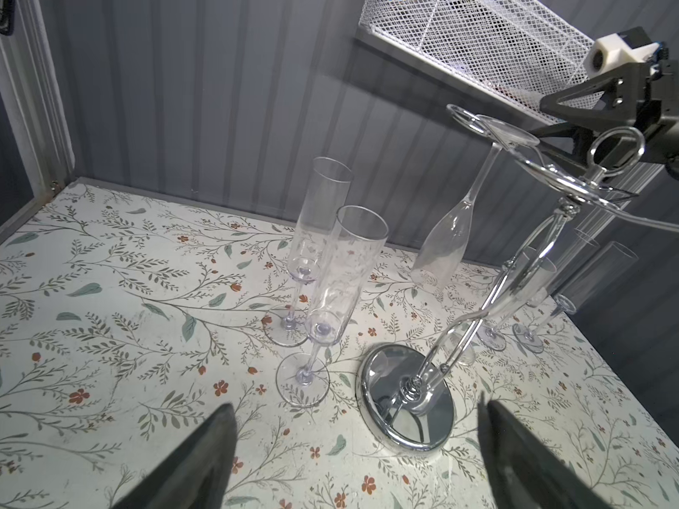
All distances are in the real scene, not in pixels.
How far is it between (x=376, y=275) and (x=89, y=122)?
1.827 ft

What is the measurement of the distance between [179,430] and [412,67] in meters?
0.590

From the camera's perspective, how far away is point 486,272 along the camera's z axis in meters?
0.750

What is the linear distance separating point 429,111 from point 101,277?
23.06 inches

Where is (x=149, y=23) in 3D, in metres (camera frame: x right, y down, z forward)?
(-0.272, -0.312, 0.431)

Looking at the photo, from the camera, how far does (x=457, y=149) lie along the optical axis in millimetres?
596

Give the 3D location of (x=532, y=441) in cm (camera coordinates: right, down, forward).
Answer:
(5.0, 4.5, 7.0)

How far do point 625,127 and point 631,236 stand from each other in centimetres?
65.0

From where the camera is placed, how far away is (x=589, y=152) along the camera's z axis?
27.2 centimetres

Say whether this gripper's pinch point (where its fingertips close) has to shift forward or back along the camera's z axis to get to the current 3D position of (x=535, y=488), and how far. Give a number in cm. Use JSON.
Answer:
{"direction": "back", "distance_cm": 3.1}

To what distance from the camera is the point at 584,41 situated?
45.7 cm

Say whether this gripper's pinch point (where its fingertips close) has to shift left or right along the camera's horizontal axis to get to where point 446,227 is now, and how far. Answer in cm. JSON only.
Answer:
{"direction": "right", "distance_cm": 13.3}

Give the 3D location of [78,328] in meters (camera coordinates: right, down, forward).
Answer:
(-0.297, 0.080, 0.347)

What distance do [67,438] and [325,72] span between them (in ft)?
1.777

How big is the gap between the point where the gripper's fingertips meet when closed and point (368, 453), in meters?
0.304

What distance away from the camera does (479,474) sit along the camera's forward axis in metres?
0.360

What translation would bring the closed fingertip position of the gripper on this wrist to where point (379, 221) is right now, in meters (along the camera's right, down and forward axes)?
(0.030, -0.078, 0.153)

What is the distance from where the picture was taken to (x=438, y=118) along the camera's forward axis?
551 mm

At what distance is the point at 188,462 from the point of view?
0.071 meters

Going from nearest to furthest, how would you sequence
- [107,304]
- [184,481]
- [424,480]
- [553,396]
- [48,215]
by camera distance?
[184,481] → [424,480] → [107,304] → [48,215] → [553,396]

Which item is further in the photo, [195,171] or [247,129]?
[195,171]

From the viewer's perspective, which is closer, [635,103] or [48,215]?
[635,103]

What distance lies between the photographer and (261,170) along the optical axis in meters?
0.586

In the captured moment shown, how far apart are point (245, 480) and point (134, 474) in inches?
3.83

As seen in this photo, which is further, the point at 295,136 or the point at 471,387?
the point at 295,136

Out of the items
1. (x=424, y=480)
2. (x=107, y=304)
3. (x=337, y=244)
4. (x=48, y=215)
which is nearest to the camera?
(x=337, y=244)

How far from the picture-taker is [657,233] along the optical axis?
0.630m
